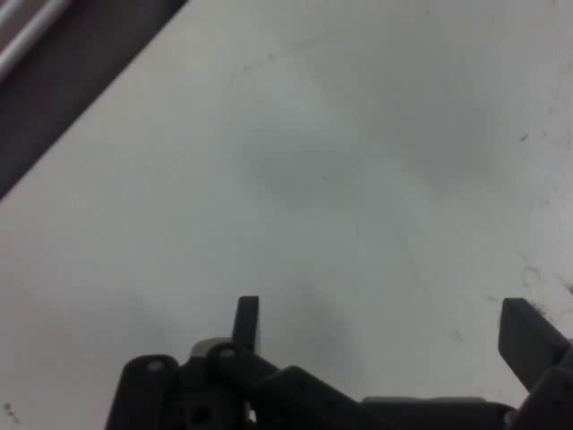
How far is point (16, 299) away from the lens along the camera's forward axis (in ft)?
1.074

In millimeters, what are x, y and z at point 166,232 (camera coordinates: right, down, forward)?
(-71, 11, 319)

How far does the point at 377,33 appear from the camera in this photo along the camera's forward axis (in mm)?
313

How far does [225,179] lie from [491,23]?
0.174 metres

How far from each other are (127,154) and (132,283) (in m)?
0.077

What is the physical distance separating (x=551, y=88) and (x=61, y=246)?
0.965ft

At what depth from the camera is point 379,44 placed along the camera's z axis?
312mm

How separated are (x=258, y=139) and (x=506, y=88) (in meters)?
0.141

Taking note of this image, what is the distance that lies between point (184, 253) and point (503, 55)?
21.2 centimetres

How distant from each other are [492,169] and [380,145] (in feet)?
0.202

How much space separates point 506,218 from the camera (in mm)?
295

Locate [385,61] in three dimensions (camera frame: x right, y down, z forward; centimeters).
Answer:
(5.6, -8.8, 31.1)

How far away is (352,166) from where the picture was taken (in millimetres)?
308

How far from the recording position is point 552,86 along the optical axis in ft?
0.977

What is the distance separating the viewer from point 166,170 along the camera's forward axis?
0.322m

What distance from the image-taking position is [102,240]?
0.324 meters

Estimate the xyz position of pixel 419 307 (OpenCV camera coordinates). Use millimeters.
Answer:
(72, 51, 297)

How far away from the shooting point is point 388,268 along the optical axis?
301 mm
